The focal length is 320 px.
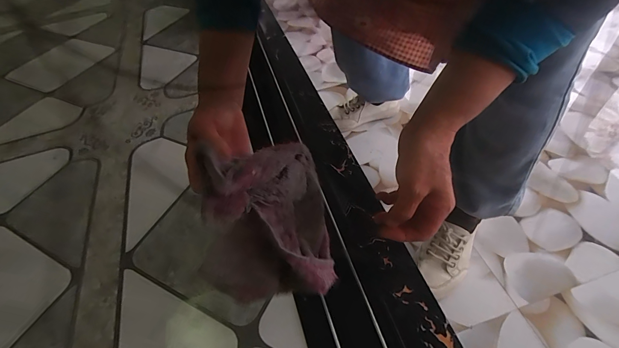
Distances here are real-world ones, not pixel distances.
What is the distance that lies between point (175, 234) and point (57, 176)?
1.133 ft

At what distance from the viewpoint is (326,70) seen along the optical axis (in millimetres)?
1159

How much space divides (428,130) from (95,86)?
942 mm

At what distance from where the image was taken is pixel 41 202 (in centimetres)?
62.8

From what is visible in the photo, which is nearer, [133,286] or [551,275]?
[133,286]

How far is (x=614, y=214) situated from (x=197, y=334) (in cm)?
88.3

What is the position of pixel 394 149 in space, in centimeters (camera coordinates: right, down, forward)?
(23.6, -6.8, 88.0)

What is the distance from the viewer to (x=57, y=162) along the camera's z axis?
0.703 metres

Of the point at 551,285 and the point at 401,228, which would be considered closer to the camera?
the point at 401,228

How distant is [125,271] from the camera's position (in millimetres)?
514

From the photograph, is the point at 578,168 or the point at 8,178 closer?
the point at 8,178

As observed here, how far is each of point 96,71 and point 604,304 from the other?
1342mm

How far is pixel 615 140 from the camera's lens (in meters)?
0.829

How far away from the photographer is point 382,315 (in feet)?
1.420

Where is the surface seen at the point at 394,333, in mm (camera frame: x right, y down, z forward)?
(113, 211, 418)

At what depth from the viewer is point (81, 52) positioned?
1156 millimetres

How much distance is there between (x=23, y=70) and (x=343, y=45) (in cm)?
104.4

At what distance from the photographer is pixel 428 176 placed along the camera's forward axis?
0.306 meters

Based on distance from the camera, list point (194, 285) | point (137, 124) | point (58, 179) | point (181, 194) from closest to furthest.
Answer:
1. point (194, 285)
2. point (181, 194)
3. point (58, 179)
4. point (137, 124)

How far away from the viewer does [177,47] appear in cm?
101.4

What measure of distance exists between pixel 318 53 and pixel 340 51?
0.588m

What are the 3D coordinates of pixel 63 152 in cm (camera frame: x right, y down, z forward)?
(-56.1, -4.9, 72.2)

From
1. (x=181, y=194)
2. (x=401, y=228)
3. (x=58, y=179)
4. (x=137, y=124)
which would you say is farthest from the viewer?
(x=137, y=124)
